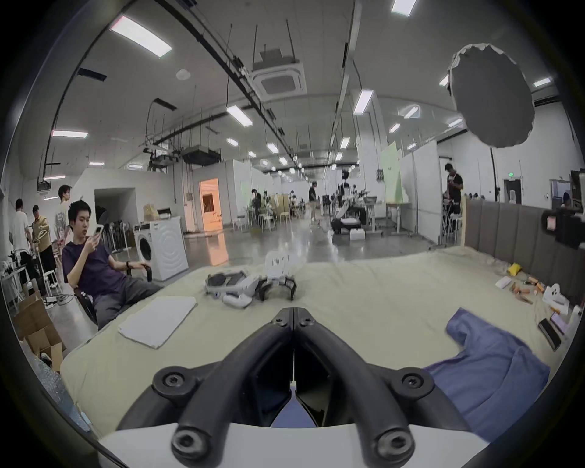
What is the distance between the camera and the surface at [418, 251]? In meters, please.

2.16 m

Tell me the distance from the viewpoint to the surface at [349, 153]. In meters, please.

6.61 m

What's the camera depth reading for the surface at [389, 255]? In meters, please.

2.28 m

